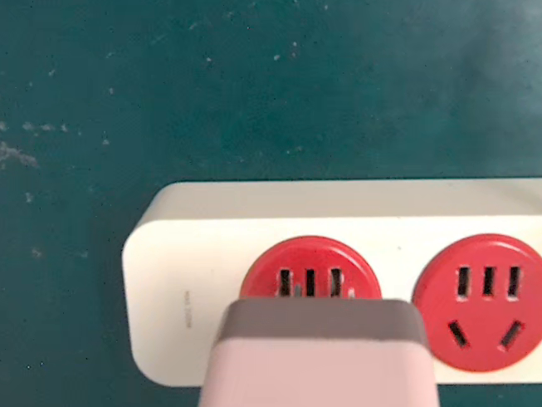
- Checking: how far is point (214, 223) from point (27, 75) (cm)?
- 6.9 centimeters
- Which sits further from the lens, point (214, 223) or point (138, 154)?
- point (138, 154)
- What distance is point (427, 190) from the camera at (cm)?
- 15.5 centimeters
